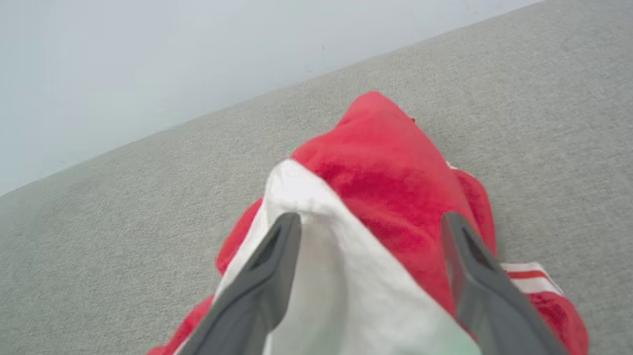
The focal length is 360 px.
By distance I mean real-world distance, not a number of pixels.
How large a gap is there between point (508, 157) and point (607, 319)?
11.2 centimetres

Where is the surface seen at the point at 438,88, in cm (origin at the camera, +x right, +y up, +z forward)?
(10.6, 7.8, 30.3)

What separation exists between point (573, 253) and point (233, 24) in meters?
0.58

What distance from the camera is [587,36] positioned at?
0.930 ft

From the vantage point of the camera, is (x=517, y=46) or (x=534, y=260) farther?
(x=517, y=46)

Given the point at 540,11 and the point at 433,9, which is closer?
the point at 540,11

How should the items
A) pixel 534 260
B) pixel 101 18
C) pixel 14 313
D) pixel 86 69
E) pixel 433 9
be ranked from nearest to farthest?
1. pixel 534 260
2. pixel 14 313
3. pixel 433 9
4. pixel 101 18
5. pixel 86 69

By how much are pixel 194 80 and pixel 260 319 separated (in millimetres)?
647

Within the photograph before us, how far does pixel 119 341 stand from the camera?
0.24 m

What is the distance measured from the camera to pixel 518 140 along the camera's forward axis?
0.733 ft

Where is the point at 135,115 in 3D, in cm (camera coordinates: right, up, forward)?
(-33.7, 11.5, 71.9)

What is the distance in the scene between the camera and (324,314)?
11.1 centimetres

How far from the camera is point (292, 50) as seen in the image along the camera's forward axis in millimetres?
612

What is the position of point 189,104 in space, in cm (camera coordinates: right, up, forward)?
(-22.9, 13.3, 69.4)

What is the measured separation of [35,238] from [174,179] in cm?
16.8

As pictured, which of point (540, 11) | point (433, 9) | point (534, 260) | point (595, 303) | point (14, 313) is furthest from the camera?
point (433, 9)

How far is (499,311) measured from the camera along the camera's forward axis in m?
0.07

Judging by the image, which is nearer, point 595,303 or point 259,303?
point 259,303

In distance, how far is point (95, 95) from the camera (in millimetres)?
696

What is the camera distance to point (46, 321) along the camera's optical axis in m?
0.28

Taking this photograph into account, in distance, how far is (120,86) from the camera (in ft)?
2.24

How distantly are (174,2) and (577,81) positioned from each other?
22.16 inches
